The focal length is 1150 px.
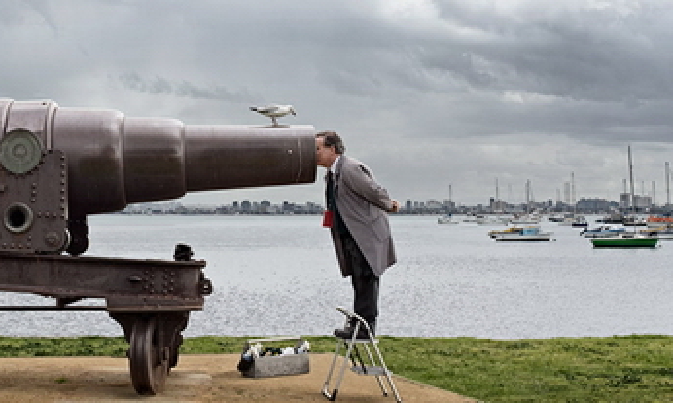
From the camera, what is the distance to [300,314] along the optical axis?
136ft

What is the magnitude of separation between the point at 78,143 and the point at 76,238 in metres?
1.36

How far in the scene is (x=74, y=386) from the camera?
445 inches

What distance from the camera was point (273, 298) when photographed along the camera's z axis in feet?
163

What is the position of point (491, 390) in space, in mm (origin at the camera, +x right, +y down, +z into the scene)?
(1470, 1793, 10934)

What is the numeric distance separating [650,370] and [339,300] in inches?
1509

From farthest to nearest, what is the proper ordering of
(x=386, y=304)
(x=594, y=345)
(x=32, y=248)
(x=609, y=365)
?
(x=386, y=304) → (x=594, y=345) → (x=609, y=365) → (x=32, y=248)

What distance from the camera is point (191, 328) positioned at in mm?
32978

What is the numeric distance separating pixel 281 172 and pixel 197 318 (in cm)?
2763

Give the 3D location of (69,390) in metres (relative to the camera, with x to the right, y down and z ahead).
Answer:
(-2.54, 1.79, 11.04)

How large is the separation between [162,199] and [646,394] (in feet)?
16.3

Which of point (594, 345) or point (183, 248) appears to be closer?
point (183, 248)

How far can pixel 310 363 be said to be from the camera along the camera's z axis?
1252cm

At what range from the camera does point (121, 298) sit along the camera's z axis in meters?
10.6

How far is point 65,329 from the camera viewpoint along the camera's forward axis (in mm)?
32584

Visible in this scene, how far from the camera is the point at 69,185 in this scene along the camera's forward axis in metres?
10.8

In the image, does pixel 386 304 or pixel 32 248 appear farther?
pixel 386 304

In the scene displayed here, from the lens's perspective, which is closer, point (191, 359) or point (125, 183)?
point (125, 183)

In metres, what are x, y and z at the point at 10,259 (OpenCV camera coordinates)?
(-2.94, 0.53, 10.50)

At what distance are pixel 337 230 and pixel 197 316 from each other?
2888 cm

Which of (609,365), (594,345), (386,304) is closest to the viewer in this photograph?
(609,365)

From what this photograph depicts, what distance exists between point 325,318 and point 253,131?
28.6m

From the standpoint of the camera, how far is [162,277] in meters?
10.6
